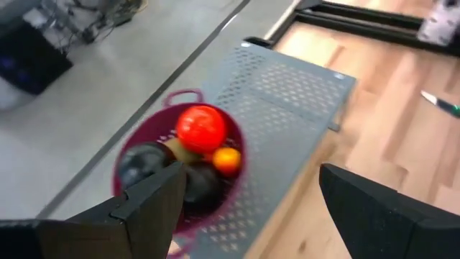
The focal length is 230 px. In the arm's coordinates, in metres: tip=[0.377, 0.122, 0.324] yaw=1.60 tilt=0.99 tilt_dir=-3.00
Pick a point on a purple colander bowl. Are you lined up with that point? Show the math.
Purple colander bowl: at (234, 188)
Spot straight below the gripper: below the picture
Offset right in the picture ≈ -0.027 m
Offset up in the picture ≈ 0.038 m
Picture right, in the arm's axes = (cos(yaw), sin(yaw)) = (cos(1.60), sin(1.60)) = (-0.029, 1.000)
Picture up, in the arm's axes = (-sin(yaw), cos(yaw)) = (-1.000, -0.029)
Move = offset right × picture right + offset up × picture up = -0.027 × (-0.029, 1.000) + 0.038 × (-1.000, -0.029) = (-0.037, -0.028) m
Target = tip + move = (0.377, 0.122) + (-0.037, -0.028) = (0.340, 0.094) m
Distance to move = √((-0.037)² + (-0.028)²) = 0.046 m
Lined up (within 0.02 m)? 0.046 ≥ 0.02, so no
